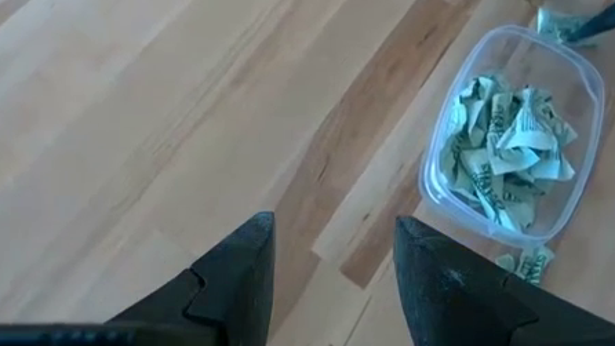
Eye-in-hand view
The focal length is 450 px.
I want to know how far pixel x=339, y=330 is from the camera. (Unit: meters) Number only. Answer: 0.283
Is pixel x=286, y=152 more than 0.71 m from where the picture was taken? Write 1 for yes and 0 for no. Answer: 0
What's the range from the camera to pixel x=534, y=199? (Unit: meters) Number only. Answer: 0.305
